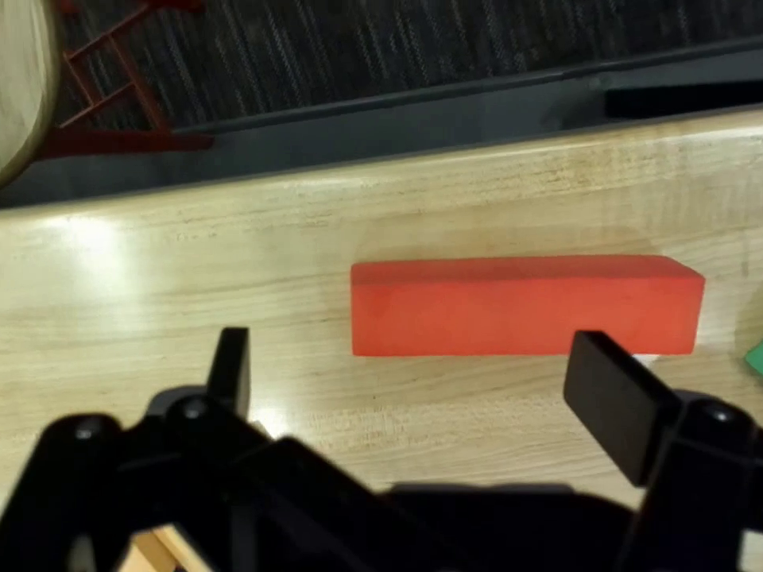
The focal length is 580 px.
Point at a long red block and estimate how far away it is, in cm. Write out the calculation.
Pixel: (510, 314)
Edges: (350, 306), (701, 304)
Size in pixels = sqrt((701 - 350)^2 + (306 - 304)^2) = 351 px
True size ≈ 15.0 cm
Distance from the camera = focal length * true size / size in pixels = 580 * 15.0 / 351 = 24.8 cm
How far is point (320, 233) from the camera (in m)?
0.302
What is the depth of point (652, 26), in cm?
116.5
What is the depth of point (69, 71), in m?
1.296
